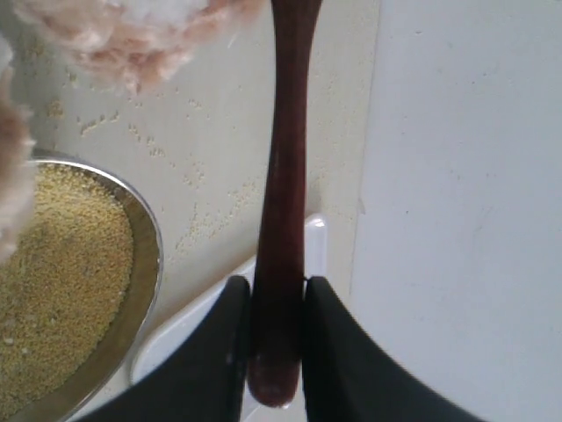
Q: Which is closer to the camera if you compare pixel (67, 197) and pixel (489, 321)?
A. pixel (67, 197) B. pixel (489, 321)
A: A
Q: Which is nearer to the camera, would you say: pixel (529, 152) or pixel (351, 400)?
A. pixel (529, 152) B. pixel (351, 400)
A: B
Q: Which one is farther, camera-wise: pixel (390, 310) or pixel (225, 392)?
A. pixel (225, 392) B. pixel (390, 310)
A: B
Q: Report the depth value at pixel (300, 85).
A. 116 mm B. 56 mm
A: A
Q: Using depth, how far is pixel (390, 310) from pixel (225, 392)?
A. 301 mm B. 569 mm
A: B
